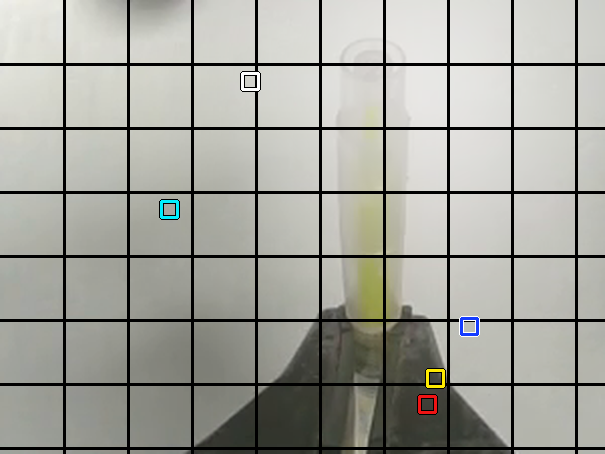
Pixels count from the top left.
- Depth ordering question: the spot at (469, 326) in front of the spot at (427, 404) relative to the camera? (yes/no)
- No.
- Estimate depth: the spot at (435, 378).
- I'd say 4.1 inches.
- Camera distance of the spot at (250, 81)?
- Around 9.4 inches.
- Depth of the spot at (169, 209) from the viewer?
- 9.3 inches.
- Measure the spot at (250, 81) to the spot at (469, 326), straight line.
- ~4.5 inches
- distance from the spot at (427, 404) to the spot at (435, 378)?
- It comes to 0.4 inches.
